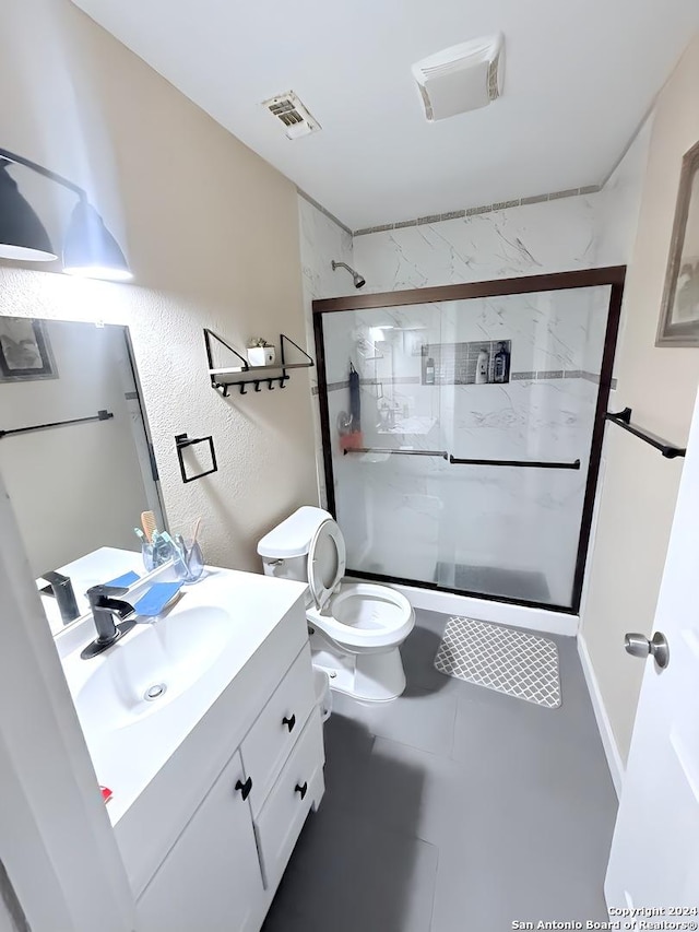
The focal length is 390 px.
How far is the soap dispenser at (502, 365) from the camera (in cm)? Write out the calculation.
Opposite edges: (502, 341), (500, 384)
Real span parallel to the image plane ≈ 24.4 cm
Apparent span = √((502 − 500)² + (384 − 341)²) = 43 px
Distance from the camera = focal length × real span / apparent span = 390 × 24.4 / 43 = 221.3 cm
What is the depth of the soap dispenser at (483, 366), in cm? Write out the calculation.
Opposite edges: (484, 348), (481, 384)
Real span parallel to the image plane ≈ 20.7 cm
Apparent span = √((484 − 481)² + (384 − 348)²) = 36 px
Distance from the camera = focal length × real span / apparent span = 390 × 20.7 / 36 = 224.2 cm
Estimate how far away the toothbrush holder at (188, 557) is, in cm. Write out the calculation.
Opposite edges: (179, 536), (188, 585)
Real span parallel to the image plane ≈ 16.3 cm
Apparent span = √((188 − 179)² + (585 − 536)²) = 50 px
Distance from the camera = focal length × real span / apparent span = 390 × 16.3 / 50 = 127.1 cm
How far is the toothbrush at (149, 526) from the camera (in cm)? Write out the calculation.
Opposite edges: (146, 511), (151, 540)
Real span parallel to the image plane ≈ 9.7 cm
Apparent span = √((151 − 146)² + (540 − 511)²) = 29 px
Distance from the camera = focal length × real span / apparent span = 390 × 9.7 / 29 = 130.4 cm
